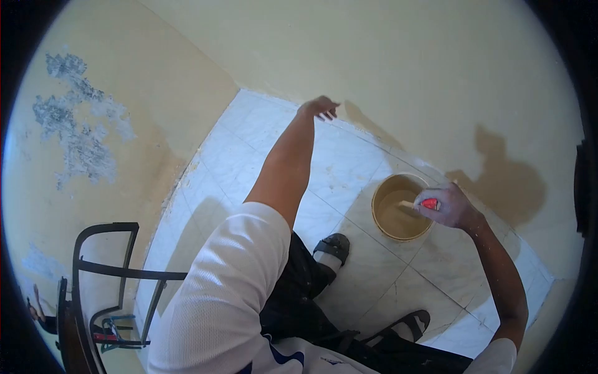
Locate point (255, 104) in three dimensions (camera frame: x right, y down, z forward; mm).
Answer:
(-271, -552, 1160)

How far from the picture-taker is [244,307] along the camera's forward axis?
13.6 cm

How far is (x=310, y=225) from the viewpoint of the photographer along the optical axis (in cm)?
73.3

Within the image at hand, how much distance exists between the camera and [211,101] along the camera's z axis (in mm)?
1291

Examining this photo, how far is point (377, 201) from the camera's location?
0.605 meters

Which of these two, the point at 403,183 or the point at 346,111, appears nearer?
the point at 403,183

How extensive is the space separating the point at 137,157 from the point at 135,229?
2.041 ft

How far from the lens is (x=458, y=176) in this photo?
0.492m

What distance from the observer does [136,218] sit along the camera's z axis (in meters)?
1.232

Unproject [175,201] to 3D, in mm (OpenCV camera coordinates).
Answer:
(-988, 105, 1335)

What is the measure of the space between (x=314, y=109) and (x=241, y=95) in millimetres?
1079

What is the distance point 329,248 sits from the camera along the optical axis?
0.638 metres

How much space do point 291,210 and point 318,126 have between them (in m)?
0.697

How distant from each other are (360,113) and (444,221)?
513 millimetres

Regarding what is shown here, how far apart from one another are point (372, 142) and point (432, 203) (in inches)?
19.19

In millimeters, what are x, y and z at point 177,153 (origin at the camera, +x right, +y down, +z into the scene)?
(-943, -282, 1291)

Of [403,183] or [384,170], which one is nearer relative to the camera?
[403,183]

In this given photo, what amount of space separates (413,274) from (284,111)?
94.7 centimetres

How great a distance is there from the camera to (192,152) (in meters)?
1.347

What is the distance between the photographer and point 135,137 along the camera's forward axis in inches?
37.68
